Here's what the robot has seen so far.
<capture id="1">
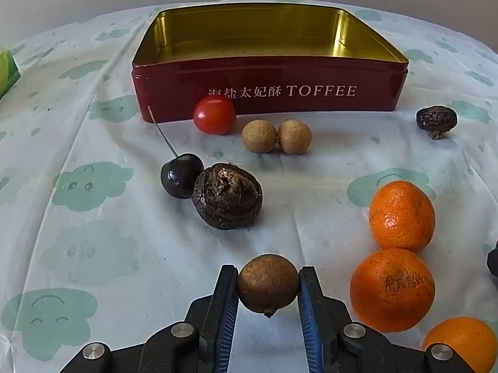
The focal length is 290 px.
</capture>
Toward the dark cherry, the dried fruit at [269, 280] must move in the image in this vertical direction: up.
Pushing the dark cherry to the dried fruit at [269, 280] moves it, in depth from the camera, closer
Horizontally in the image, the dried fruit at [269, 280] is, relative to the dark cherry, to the right.
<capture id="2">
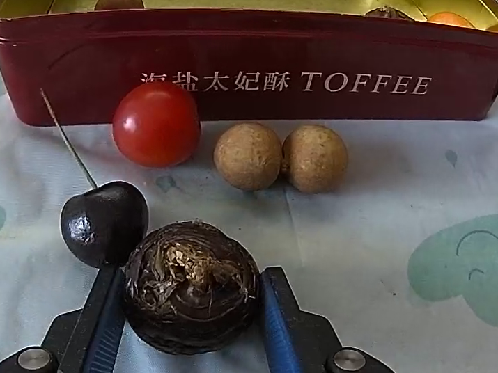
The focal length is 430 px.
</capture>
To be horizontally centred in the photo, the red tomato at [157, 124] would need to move right.
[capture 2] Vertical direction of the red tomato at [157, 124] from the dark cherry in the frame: up
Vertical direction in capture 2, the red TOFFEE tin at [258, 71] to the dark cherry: down.
